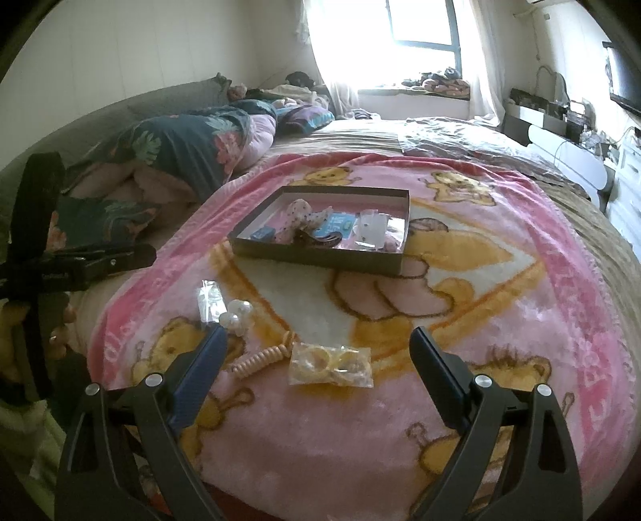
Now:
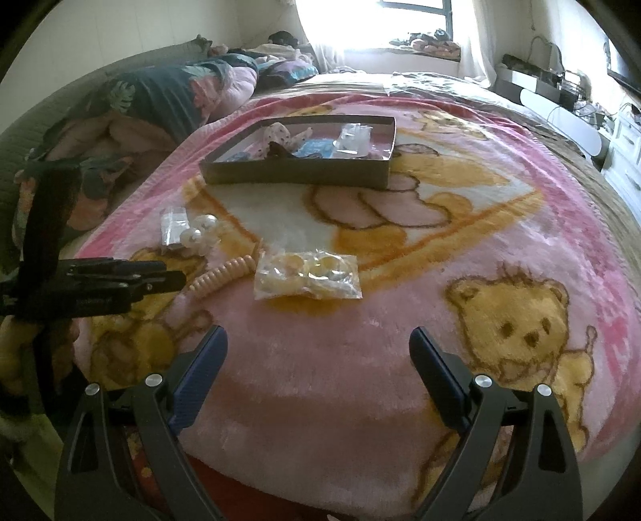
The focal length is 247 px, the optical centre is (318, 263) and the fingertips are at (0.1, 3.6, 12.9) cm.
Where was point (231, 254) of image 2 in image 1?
[265, 338]
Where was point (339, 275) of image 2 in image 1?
[356, 368]
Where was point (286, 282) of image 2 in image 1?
[315, 373]
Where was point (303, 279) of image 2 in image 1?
[328, 371]
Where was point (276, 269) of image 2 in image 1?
[307, 361]
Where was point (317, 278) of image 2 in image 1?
[339, 370]
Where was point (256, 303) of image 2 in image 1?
[290, 387]
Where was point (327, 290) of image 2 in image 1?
[347, 380]
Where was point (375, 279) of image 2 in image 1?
[384, 370]
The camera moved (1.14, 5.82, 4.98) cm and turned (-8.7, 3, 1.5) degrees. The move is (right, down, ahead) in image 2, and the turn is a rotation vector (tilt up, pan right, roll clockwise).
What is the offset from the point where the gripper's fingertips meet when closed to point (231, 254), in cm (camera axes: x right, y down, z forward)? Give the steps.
Match in image 1: (265, 338)
Lens distortion: too large to triangulate
Estimated depth ≈ 24.1 cm
Right of the camera ≈ -8.9 cm
Down from the camera ≈ -0.9 cm
Offset = (right, down, depth) − fingertips = (-8.9, -0.9, 24.1) − (0.1, 3.6, 12.9) = (-9.0, -4.5, 11.2) cm
Between the fingers? no
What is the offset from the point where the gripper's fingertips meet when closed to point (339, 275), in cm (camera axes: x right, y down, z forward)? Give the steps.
Match in image 1: (356, 368)
Lens distortion: too large to triangulate
Estimated depth ≈ 18.8 cm
Right of the camera = (x − centre x) × depth ÷ focal length = (339 − 318) × 18.8 ÷ 247 = 1.6 cm
Down from the camera = (y − centre y) × depth ÷ focal length = (275 − 263) × 18.8 ÷ 247 = 0.9 cm
Offset = (right, down, depth) − fingertips = (1.6, 0.9, 18.8) − (0.1, 3.6, 12.9) = (1.5, -2.7, 5.9) cm
Between the fingers? no
